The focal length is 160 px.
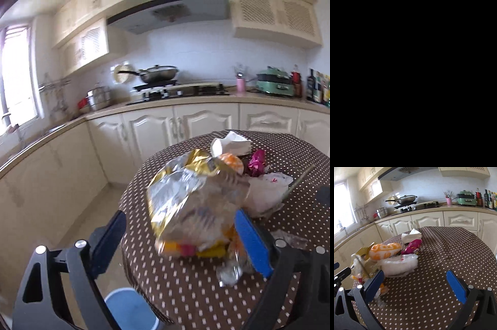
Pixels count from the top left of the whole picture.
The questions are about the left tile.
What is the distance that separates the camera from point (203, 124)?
94.1cm

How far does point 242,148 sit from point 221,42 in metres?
1.287

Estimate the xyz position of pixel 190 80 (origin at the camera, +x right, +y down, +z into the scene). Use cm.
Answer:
(21.7, -79.4, 129.9)

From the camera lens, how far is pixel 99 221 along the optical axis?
1.208m

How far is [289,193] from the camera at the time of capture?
216 millimetres

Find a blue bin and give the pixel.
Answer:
(130, 310)

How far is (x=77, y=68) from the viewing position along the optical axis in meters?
1.268

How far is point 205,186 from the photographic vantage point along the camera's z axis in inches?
5.78

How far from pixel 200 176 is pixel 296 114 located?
975 millimetres

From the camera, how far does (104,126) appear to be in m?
1.209

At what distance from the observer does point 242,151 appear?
1.116 feet

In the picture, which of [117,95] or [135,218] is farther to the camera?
[117,95]

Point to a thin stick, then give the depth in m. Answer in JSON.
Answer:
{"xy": [297, 181], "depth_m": 0.230}

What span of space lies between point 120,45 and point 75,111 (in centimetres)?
94.8

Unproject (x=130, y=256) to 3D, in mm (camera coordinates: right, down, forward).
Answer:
(-51, 128, 191)

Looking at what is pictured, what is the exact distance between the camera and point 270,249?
0.057 meters

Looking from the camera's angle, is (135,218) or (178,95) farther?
(178,95)

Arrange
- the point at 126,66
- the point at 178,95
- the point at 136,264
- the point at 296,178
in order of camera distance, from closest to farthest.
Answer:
the point at 136,264 < the point at 296,178 < the point at 178,95 < the point at 126,66

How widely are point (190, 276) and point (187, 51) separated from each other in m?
1.563
